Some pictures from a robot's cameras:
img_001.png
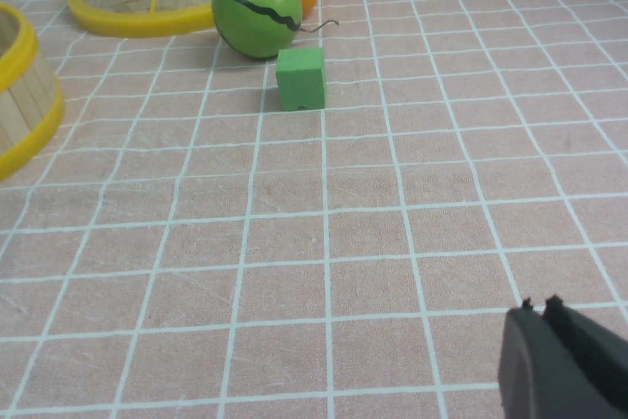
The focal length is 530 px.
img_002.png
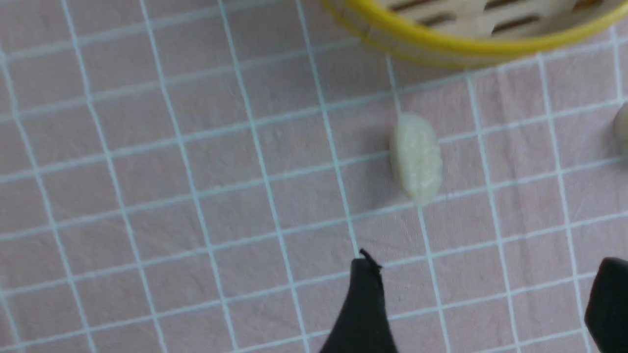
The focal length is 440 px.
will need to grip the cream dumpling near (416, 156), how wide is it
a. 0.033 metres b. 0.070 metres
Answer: a. 0.033 metres
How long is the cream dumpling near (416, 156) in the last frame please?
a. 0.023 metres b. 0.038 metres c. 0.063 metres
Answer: c. 0.063 metres
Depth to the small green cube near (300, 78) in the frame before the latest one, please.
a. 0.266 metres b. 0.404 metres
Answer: b. 0.404 metres
